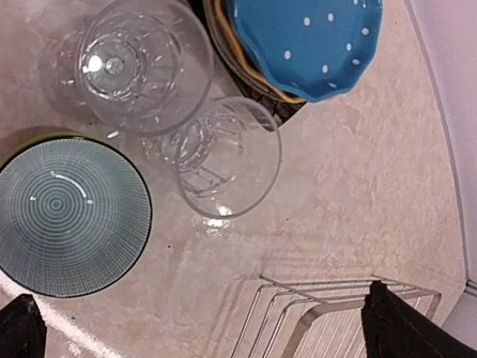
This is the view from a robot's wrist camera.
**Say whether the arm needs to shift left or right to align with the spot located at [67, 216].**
Left

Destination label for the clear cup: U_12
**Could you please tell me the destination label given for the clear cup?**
The destination label for the clear cup is U_12.

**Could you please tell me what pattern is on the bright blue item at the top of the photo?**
White dots

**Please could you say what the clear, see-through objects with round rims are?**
Clear drinking cups

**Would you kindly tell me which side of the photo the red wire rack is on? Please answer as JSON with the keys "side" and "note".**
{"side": "bottom right", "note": "The wire rack is silver-grey, not red."}

